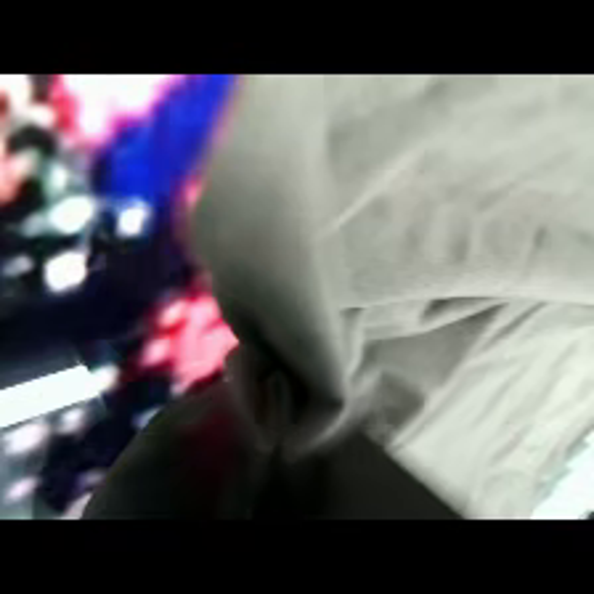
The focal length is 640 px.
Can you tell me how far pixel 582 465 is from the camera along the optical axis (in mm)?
562

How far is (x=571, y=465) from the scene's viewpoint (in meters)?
0.545

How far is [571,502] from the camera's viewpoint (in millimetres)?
616
